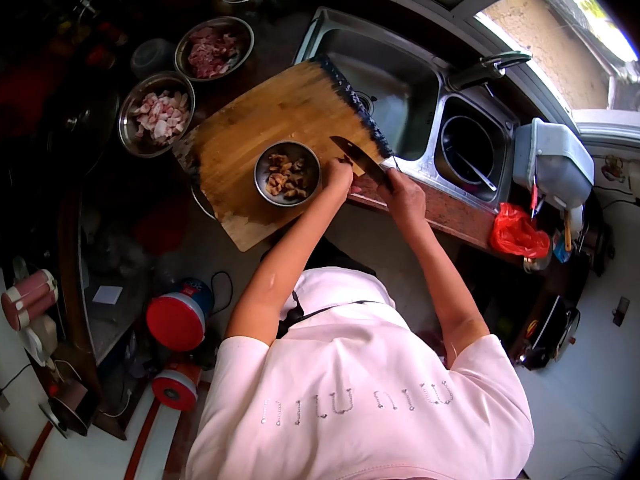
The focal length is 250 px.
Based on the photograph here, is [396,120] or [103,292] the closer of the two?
[396,120]

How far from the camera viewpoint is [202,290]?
4.218 ft

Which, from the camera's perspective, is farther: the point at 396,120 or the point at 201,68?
the point at 396,120

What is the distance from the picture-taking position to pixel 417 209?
1.444 feet

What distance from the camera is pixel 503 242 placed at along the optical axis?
66.4 centimetres

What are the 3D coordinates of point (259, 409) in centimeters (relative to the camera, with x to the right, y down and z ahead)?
(-5.2, 14.8, 17.4)

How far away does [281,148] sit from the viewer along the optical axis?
49.7 cm

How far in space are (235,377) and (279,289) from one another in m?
0.14

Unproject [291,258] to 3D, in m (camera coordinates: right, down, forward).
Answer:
(-0.041, 0.026, 0.346)

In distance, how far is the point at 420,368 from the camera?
21.5cm

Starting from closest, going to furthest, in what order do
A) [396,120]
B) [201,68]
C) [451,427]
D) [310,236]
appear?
[451,427] → [310,236] → [201,68] → [396,120]

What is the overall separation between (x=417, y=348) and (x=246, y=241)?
0.43 m

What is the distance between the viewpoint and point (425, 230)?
1.443 ft

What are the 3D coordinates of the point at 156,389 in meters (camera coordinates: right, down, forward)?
(-1.016, 0.924, 1.072)

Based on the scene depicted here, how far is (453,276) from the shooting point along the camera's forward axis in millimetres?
398

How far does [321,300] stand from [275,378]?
19.1 centimetres

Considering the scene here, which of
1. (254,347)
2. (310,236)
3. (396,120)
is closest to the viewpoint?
(254,347)

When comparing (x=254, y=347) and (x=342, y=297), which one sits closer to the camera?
(x=254, y=347)

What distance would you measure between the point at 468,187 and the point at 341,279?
2.139ft

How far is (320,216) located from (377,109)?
1.918 feet

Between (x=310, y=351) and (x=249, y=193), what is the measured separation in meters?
0.39

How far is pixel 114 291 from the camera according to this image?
102.4 centimetres

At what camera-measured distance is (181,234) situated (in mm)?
1192
